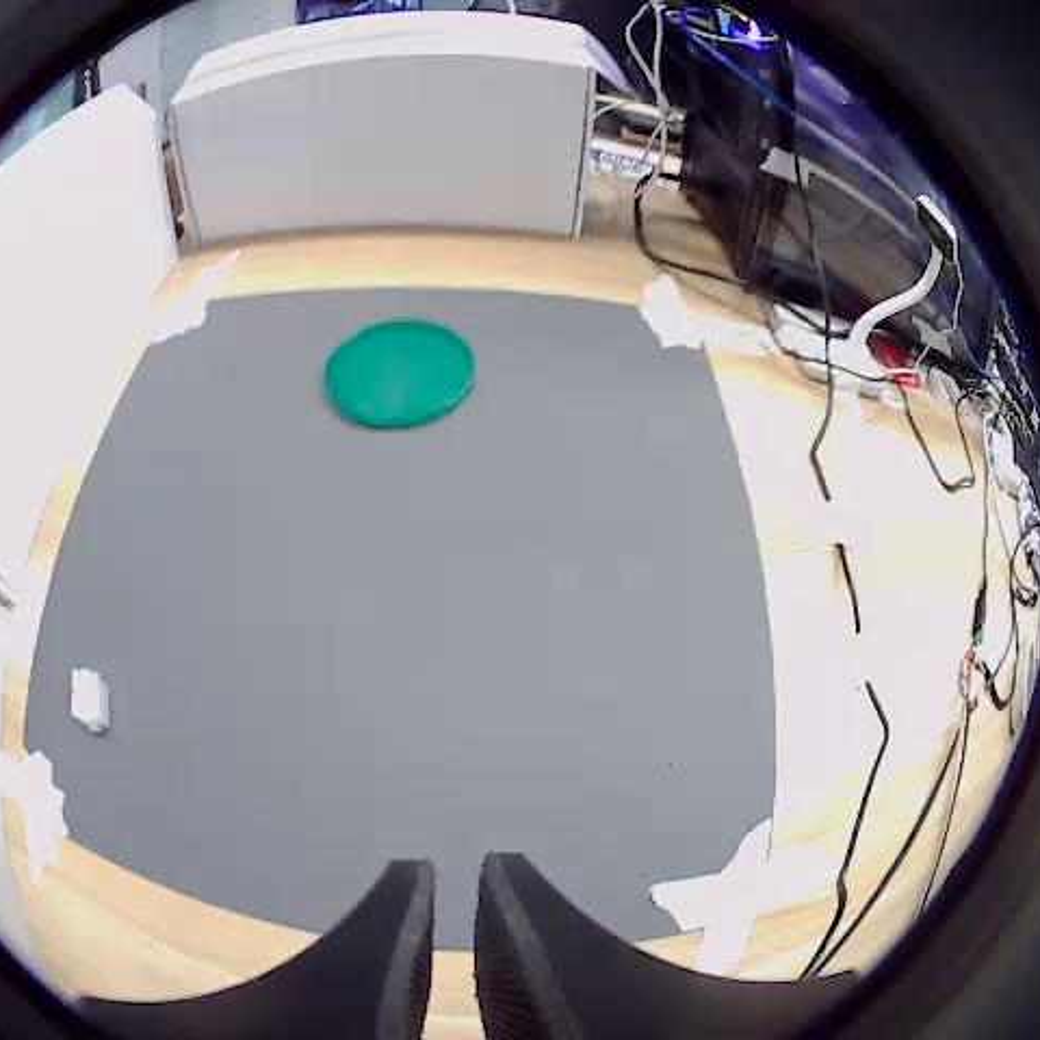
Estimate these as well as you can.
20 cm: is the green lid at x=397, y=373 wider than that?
Nope
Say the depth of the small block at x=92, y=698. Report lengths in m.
0.227
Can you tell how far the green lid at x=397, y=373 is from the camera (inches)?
13.4
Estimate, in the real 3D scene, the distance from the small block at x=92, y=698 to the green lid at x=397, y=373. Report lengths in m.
0.247
